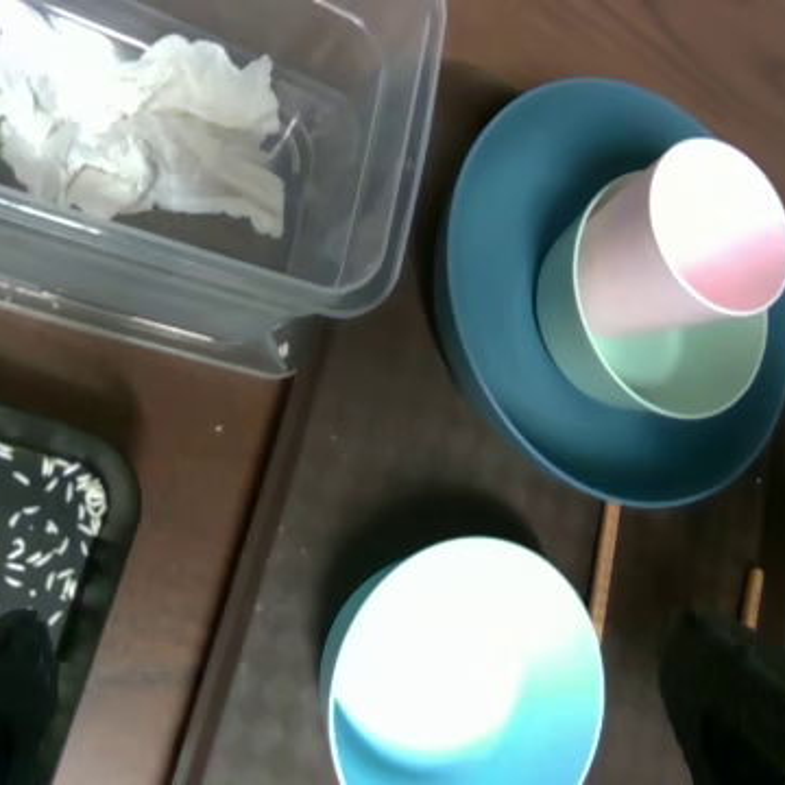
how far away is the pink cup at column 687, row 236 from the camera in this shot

12.0 in.

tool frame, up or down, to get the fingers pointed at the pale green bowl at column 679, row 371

Down.

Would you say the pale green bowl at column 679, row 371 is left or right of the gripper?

Right.

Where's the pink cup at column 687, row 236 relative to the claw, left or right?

Right.

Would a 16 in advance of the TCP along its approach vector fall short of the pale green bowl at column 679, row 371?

No.

